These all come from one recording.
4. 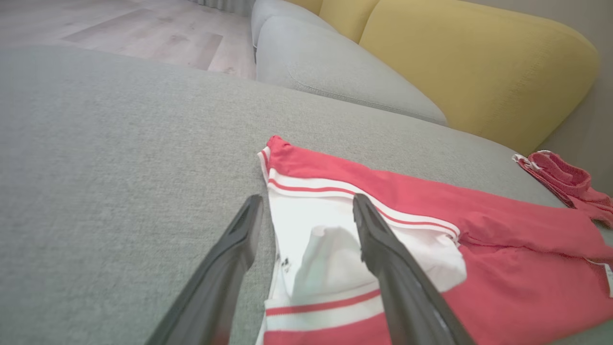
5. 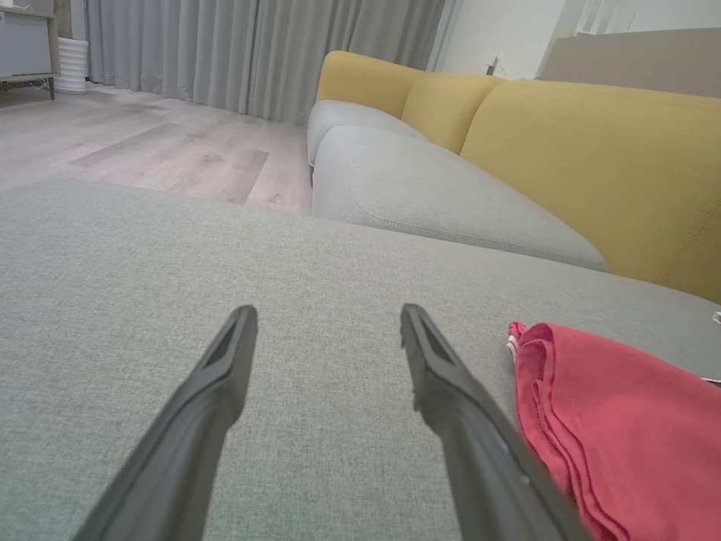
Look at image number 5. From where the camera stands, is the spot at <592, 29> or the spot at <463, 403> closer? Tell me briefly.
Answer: The closer one is the spot at <463, 403>.
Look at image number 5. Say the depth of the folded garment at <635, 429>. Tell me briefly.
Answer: Somewhere near 8.2 in.
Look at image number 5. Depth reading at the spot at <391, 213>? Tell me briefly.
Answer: 26.5 in or so.
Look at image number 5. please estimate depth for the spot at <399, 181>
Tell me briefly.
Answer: Depth: 31.0 in.
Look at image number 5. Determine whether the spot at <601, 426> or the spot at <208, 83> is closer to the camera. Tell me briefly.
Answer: The spot at <601, 426>, it seems.
